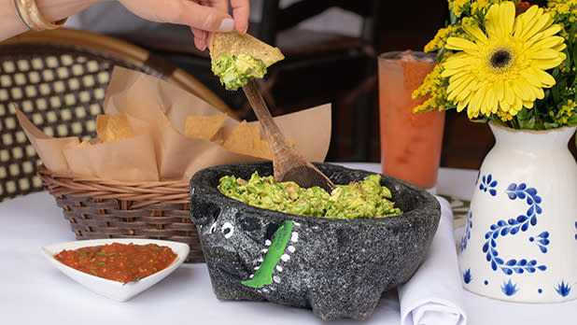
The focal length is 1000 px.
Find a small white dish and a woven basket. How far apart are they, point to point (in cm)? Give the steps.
Small white dish: pixel (115, 285), depth ≈ 80.4 cm
Woven basket: pixel (125, 208), depth ≈ 90.8 cm
Gap in the image plane ≈ 5.8 cm
Depth gap = 90.8 - 80.4 = 10.4 cm
Distance = √(gap in the image plane² + depth gap²) = √(5.8² + 10.4²) = 11.9 cm
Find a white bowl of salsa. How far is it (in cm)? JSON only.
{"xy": [112, 253], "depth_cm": 85.2}
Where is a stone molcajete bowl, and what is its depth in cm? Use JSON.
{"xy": [310, 247], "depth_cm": 75.8}
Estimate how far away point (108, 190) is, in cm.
89.8
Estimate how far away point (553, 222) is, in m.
0.829
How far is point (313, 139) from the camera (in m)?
0.990
